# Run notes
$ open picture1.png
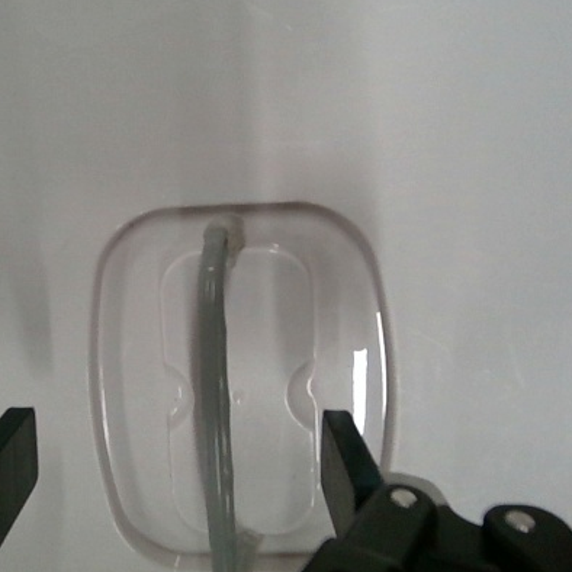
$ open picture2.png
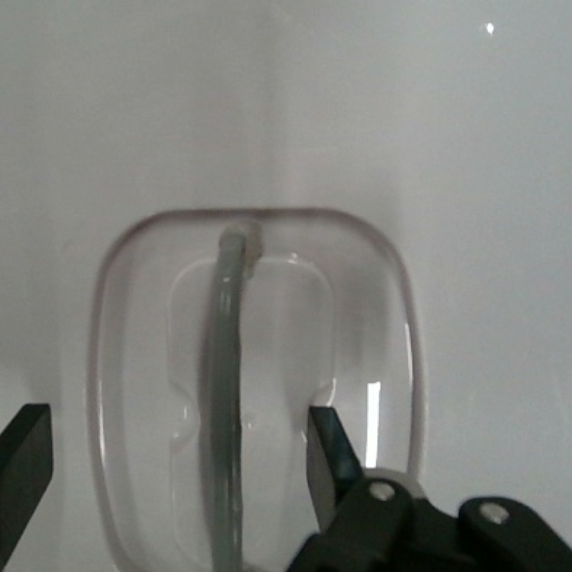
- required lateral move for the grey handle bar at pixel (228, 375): Right.
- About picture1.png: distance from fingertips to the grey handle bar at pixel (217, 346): 0.03 m.
